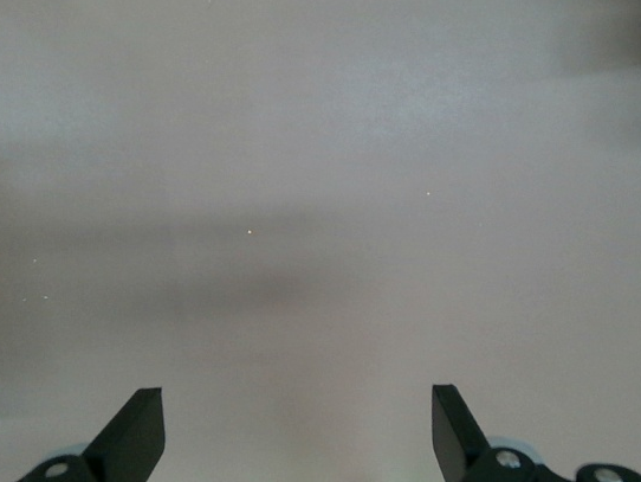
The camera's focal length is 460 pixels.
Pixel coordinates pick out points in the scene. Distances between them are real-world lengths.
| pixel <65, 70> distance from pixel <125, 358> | 16.1 inches |
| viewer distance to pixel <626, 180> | 23.2 inches |
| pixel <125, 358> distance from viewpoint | 26.9 inches |
